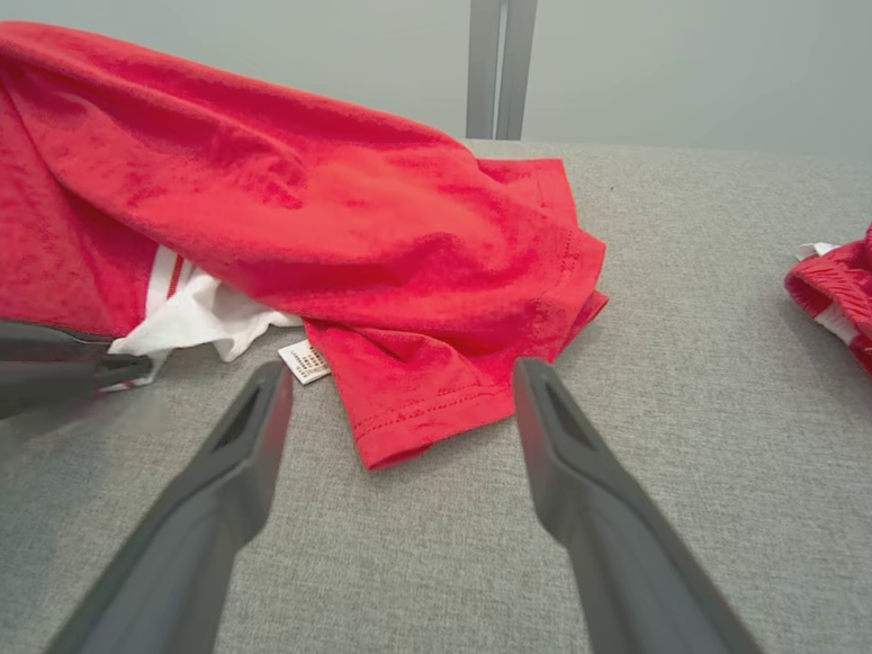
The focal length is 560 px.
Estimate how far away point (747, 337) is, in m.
0.256
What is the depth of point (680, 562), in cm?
6.5
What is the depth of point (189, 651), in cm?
6.4
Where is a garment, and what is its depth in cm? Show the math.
Location: (248, 189)
Endpoints: (228, 361), (302, 91)
Span in the image = sqrt((302 - 228)**2 + (361 - 91)**2) = 280 px
True span ~ 14.4 cm
Distance = focal length * true span / span in the image = 560 * 14.4 / 280 = 28.8 cm
